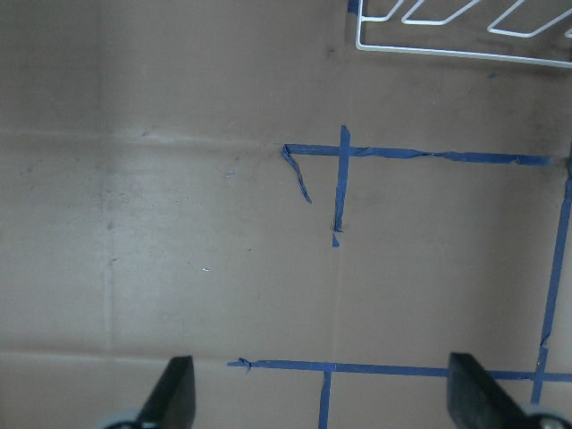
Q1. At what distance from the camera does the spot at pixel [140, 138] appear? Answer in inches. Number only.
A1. 17.0

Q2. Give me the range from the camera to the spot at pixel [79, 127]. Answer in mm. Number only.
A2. 431

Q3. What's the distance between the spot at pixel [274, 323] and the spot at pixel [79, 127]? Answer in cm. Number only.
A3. 29.5

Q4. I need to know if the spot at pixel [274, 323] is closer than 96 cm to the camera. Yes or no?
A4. yes

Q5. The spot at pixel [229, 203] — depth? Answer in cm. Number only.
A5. 44.3

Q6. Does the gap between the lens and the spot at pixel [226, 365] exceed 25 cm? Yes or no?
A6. yes

